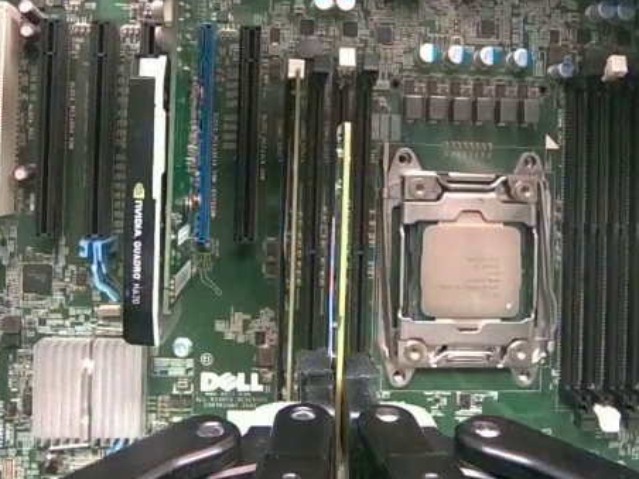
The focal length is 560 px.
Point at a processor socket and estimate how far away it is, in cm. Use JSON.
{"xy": [471, 267], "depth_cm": 23.8}
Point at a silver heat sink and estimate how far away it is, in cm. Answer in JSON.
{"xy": [89, 386], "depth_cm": 22.5}
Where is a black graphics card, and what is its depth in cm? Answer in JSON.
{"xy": [143, 198], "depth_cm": 16.9}
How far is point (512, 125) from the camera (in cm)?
24.6
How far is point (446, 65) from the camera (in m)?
0.245
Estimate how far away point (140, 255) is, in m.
0.168
